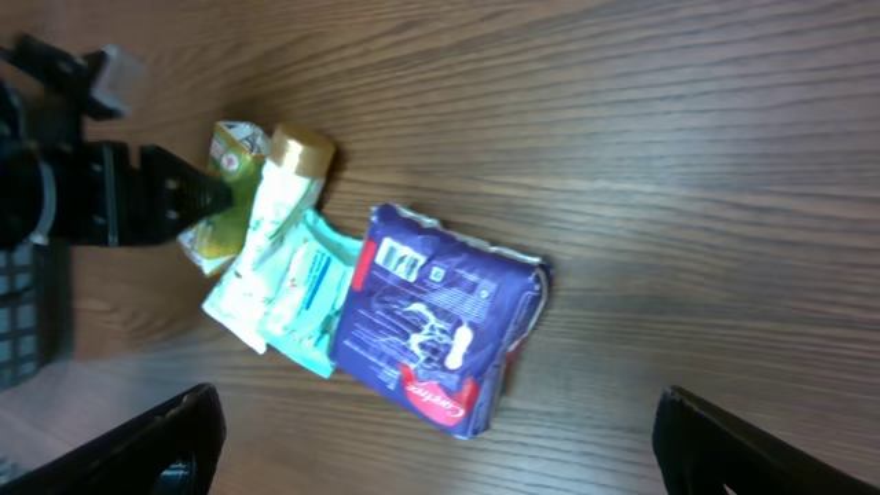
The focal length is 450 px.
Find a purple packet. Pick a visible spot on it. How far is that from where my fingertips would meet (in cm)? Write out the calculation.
Where the fingertips would meet: at (435, 409), depth ~ 9.5 cm
Purple packet: at (447, 293), depth ~ 28.4 cm
Ahead = object depth - fingertip depth = 28.4 - 9.5 = 18.9 cm
Right of the fingertips ~ 0.8 cm
Down from the fingertips ~ -0.4 cm
Distance = sqrt(ahead**2 + right**2 + down**2) = sqrt(18.9**2 + 0.8**2 + (-0.4)**2) = 18.9 cm
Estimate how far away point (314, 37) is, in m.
0.387
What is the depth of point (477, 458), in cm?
34.6
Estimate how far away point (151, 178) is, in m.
0.296
